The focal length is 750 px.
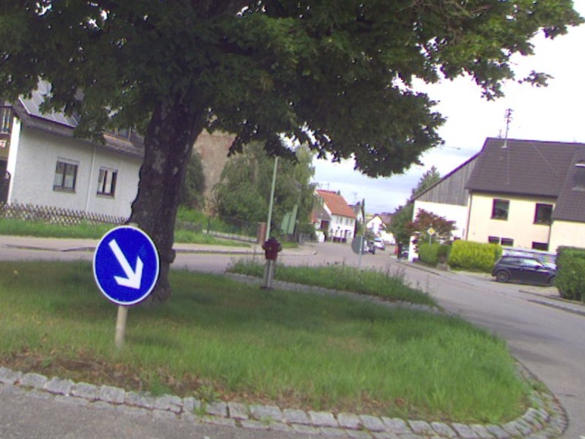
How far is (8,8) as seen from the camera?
7.60m

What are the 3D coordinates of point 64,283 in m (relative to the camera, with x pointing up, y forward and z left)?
(-0.88, 10.18, 3.18)

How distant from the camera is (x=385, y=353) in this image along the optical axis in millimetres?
7800

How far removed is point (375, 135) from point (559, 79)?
212 centimetres

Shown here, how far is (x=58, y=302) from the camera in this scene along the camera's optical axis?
26.0ft

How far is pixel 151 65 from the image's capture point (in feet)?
24.9

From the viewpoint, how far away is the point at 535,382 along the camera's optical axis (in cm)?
877

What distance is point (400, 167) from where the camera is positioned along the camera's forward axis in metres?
12.6

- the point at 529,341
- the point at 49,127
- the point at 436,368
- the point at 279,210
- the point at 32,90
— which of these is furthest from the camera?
the point at 279,210

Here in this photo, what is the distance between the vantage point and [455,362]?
8.30m

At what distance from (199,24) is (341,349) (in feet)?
12.2

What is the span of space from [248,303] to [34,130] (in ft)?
64.5

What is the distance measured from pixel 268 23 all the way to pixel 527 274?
3712 cm

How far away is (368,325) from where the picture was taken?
10.4 metres

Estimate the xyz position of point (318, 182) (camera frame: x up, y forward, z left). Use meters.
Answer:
(3.63, 78.32, -2.38)

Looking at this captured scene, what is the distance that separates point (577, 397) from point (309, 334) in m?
2.75

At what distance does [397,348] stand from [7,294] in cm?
425

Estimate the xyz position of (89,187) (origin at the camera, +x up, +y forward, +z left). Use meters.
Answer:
(1.35, 32.83, 9.08)

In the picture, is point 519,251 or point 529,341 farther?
point 519,251

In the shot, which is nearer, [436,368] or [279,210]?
[436,368]

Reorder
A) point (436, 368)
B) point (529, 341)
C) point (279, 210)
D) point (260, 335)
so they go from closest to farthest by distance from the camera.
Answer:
point (436, 368) → point (260, 335) → point (529, 341) → point (279, 210)

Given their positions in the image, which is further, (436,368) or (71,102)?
(71,102)

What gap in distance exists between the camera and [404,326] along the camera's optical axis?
33.7 feet
